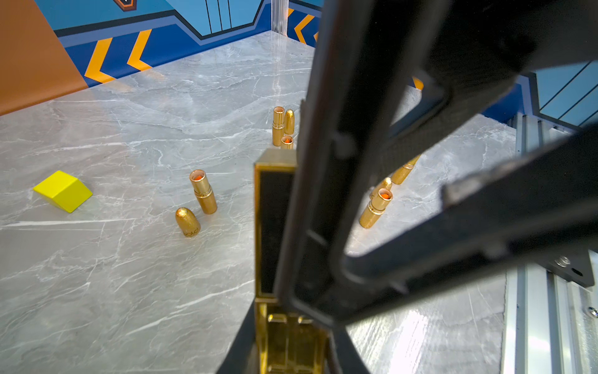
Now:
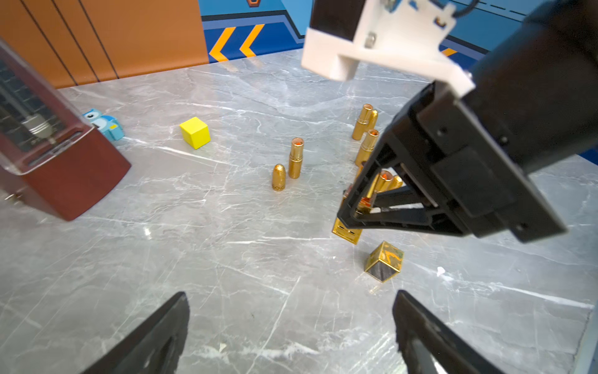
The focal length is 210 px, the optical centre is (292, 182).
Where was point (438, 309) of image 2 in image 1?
[385, 318]
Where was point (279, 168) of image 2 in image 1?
[182, 213]
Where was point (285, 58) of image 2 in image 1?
[187, 65]
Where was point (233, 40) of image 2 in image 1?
[114, 54]
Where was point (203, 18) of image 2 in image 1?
[58, 32]
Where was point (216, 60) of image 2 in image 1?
[97, 82]
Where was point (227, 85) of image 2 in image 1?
[113, 113]
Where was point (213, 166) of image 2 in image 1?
[99, 229]
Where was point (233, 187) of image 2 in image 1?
[130, 250]
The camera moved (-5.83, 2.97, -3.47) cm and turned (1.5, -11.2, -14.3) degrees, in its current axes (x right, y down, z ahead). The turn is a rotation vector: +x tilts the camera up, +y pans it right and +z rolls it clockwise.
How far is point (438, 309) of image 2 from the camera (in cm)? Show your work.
In image 1: (385, 318)
Lens distortion: small, but non-square pixels can throw off triangulation
Depth by eye ~ 22.1 cm
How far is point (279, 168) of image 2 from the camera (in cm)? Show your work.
In image 1: (182, 213)
Lens distortion: small
With the camera's turn undone = (182, 213) rotated by (-1.5, 11.2, 14.3) degrees = (225, 195)
Parallax in x = 225 - 279 = -54 px
Pixels from centre = 225 - 292 = -67 px
Depth = (focal length * move right - pixels from centre * move ahead) / parallax = (210 * (-5.83) - (-67) * (-3.47)) / (-54) = (-1224.3 - 232.49) / (-54) = -1456.79 / (-54) = 27.0 cm
